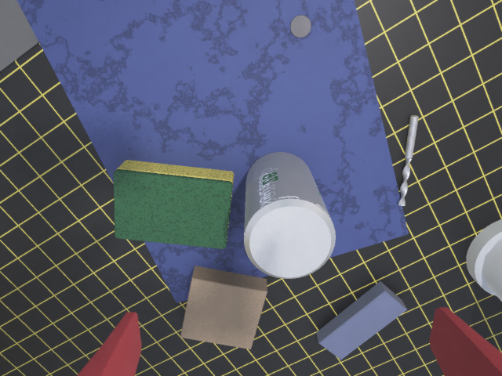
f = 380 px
Figure out the distance from the fingertips to the drill bit.
(1) 639mm (2) 308mm

(2) 308mm

Along the approach vector, what's the offset from the TCP to the sponge at 172,204?
(1) 526mm (2) 1126mm (3) 245mm (4) 114mm

(3) 245mm

left or right of the gripper, the sponge at 172,204?
(1) left (2) right

(1) left

How far must the arm move sideways so the gripper is aligned with the block at 361,320?
(1) left 117mm (2) right 117mm

(2) right 117mm

